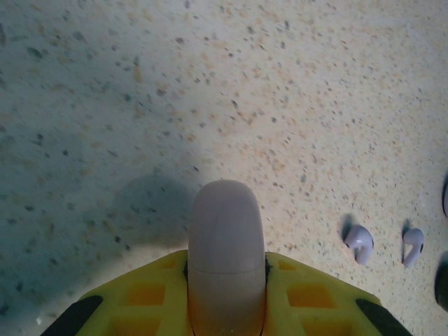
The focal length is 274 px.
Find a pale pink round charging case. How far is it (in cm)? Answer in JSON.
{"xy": [226, 230], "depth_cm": 7.1}
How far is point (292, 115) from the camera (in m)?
0.15
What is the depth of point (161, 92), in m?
0.11
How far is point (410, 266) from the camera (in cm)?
22.5
